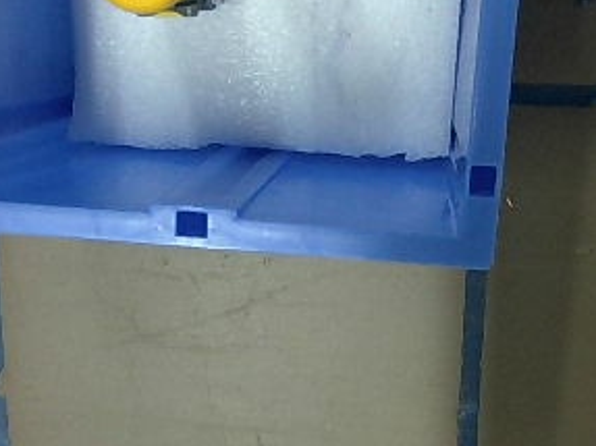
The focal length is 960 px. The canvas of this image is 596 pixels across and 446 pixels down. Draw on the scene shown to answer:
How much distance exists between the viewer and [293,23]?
0.412 m

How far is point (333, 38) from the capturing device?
1.351 ft

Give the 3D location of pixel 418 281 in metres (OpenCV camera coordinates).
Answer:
(0.058, 0.028, 0.461)

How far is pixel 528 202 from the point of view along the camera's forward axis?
1.466 ft

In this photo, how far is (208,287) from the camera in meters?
0.475

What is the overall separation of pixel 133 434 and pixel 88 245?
0.330ft

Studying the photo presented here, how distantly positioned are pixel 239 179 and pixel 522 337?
17.1cm

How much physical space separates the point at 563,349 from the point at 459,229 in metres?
0.175

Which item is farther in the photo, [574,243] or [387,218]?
[574,243]

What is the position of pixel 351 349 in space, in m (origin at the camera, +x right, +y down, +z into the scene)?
(0.027, 0.063, 0.473)

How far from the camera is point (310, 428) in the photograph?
1.588ft

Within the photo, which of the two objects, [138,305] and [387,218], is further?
[138,305]

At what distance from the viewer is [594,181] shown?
0.441 m

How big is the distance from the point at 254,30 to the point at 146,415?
20.5 centimetres

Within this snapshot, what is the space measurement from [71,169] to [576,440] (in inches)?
10.76

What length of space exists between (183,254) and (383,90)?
131mm

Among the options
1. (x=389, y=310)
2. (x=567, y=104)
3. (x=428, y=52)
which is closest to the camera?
(x=428, y=52)

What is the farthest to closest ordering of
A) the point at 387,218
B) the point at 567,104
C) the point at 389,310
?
the point at 389,310 > the point at 567,104 > the point at 387,218

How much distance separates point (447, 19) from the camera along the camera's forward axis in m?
0.403

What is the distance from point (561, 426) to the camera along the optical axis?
0.468 metres

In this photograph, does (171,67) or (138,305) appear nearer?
(171,67)

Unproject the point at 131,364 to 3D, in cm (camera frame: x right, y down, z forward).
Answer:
(-8.3, 7.1, 48.8)

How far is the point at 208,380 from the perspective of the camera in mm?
485
